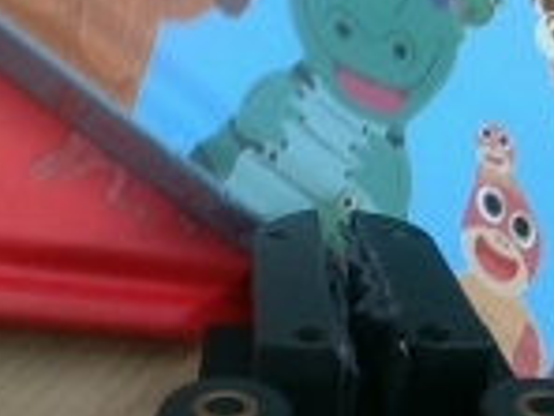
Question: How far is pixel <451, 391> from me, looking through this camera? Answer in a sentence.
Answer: The distance between the lens and pixel <451, 391> is 0.07 metres.

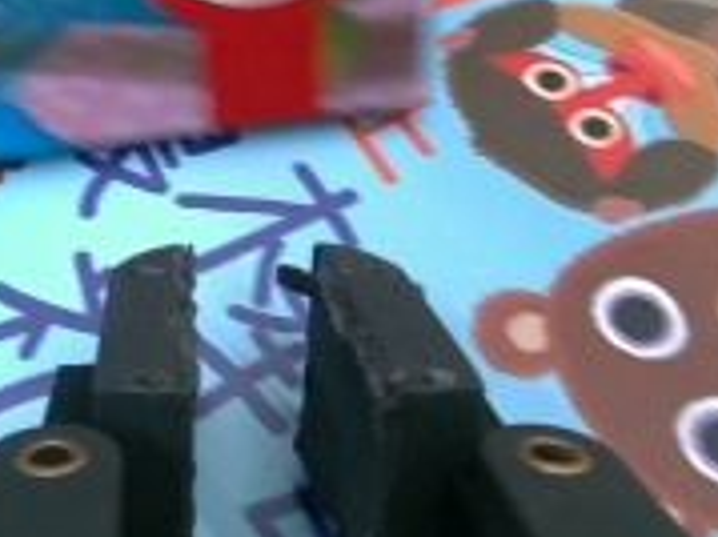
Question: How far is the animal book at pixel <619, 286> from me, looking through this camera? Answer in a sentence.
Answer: The distance between the lens and the animal book at pixel <619, 286> is 0.13 metres.

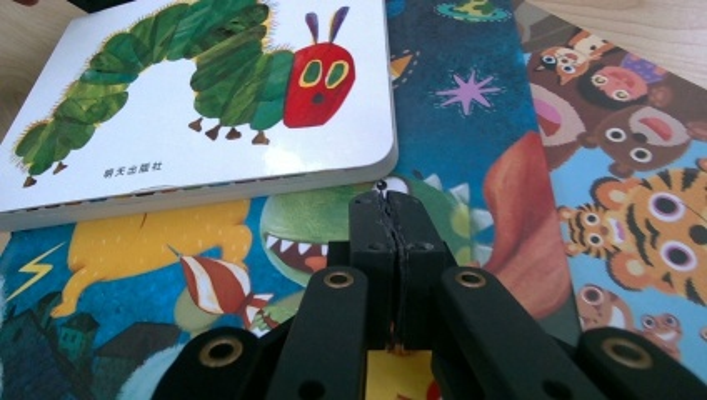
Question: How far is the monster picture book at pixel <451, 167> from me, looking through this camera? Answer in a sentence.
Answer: The distance between the lens and the monster picture book at pixel <451, 167> is 0.12 metres.

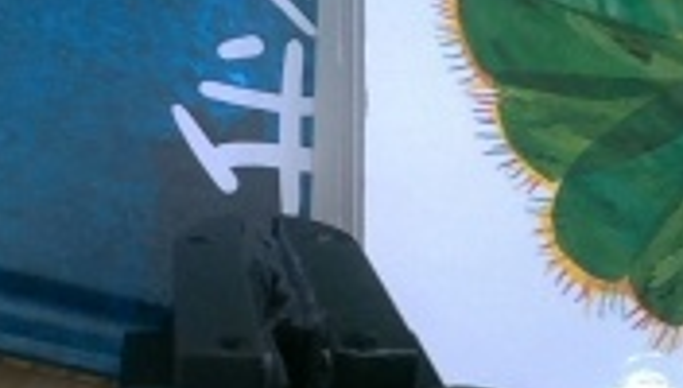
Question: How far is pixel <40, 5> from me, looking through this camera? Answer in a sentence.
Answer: The distance between the lens and pixel <40, 5> is 0.12 metres.

